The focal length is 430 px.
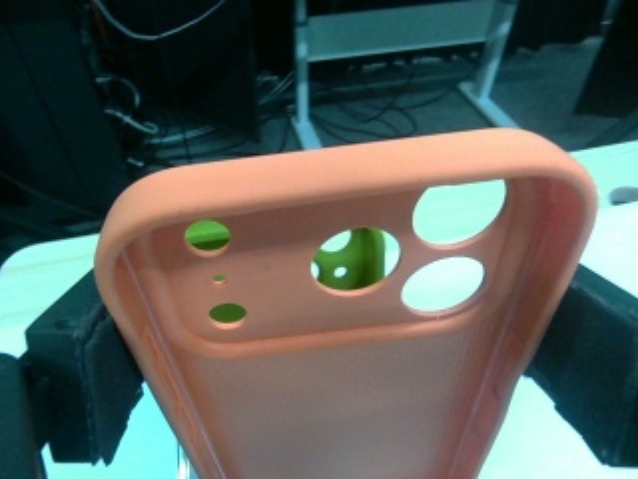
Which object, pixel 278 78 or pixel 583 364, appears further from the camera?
pixel 278 78

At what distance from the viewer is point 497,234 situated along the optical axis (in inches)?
3.04

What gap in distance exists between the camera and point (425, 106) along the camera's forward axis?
1775 mm

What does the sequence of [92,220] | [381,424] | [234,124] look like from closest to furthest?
[381,424] → [92,220] → [234,124]

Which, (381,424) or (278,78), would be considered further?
(278,78)

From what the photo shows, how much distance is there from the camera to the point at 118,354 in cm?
7.5

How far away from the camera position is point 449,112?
175.2cm

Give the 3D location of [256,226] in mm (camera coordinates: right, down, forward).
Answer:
(-10, -2, 67)

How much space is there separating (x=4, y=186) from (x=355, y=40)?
3.929 feet

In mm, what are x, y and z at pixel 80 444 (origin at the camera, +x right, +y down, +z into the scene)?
(-40, 34, 69)

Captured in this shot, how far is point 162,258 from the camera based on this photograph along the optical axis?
6.9 cm

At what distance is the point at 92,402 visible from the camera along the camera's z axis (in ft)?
0.223

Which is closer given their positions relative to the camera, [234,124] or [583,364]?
[583,364]

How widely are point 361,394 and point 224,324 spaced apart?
0.036 meters

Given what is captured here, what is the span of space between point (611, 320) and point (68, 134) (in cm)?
120.6

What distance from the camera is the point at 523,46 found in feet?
6.999

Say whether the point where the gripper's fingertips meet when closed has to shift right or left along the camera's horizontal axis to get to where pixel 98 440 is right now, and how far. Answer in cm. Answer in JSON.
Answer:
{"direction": "left", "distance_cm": 4.0}

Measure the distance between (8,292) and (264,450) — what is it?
30.3cm

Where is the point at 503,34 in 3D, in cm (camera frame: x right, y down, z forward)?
(66.8, -74.3, 160.3)

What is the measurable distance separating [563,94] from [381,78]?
0.762 m

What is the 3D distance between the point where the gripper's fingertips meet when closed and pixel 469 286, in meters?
0.216

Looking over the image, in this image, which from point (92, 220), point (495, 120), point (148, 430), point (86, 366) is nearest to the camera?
point (86, 366)

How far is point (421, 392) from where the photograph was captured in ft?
0.316

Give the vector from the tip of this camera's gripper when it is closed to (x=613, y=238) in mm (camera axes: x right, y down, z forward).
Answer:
(217, -8, 222)

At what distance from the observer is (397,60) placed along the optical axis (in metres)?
2.030

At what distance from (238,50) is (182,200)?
1.272 m

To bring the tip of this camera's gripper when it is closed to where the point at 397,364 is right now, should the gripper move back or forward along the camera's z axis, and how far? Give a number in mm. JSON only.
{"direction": "back", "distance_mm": 24}
